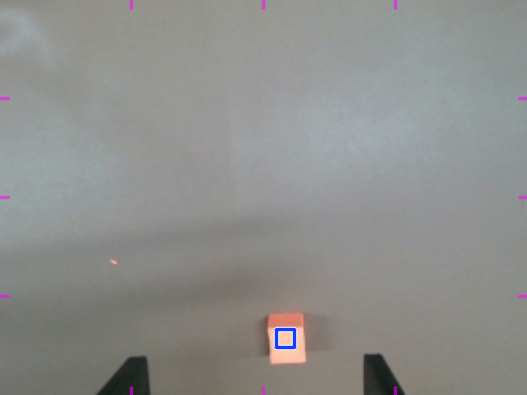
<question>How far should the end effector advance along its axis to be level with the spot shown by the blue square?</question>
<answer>Roughly 0.408 m.</answer>
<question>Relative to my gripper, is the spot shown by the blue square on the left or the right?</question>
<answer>Right.</answer>
